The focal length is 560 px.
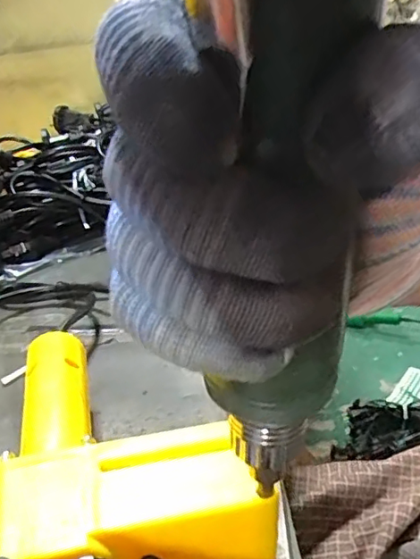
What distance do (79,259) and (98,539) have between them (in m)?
0.355

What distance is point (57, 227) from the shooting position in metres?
0.533

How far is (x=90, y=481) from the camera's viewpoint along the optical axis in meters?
0.209

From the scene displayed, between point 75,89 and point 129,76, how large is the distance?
0.648 m

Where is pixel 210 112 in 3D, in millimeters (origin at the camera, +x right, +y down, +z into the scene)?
(0, -32, 112)

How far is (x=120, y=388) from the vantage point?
0.341 metres

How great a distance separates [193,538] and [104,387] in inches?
6.09

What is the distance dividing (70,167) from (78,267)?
10.7 centimetres

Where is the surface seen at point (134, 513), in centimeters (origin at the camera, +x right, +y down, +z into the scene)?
(-2.7, 8.3, 19.7)

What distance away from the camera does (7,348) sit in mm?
390

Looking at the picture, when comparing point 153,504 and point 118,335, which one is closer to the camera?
point 153,504

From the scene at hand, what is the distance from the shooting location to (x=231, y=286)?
4.90 inches

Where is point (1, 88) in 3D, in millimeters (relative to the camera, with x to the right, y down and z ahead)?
(-263, -241, 697)

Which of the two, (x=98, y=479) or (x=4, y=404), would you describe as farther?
(x=4, y=404)

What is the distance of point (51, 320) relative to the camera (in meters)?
0.422

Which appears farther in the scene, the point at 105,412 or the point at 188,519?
the point at 105,412

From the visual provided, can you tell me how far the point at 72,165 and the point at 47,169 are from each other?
0.025m

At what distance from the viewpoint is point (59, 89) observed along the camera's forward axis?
2.309 ft

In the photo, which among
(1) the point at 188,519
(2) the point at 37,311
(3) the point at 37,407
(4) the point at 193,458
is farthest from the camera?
(2) the point at 37,311

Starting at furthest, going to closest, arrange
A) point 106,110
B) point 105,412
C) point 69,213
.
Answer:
point 106,110, point 69,213, point 105,412

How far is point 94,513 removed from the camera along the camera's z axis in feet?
0.647

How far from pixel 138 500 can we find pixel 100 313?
23.6cm

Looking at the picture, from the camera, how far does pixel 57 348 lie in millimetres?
298
